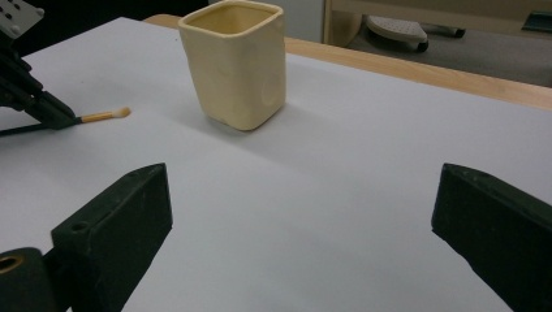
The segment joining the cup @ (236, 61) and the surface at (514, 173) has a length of 266 mm.
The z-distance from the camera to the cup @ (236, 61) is 245 mm.
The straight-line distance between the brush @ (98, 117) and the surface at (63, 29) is 1243 mm.
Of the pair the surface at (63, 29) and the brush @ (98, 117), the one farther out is the surface at (63, 29).
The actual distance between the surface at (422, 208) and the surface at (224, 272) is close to 164 mm.
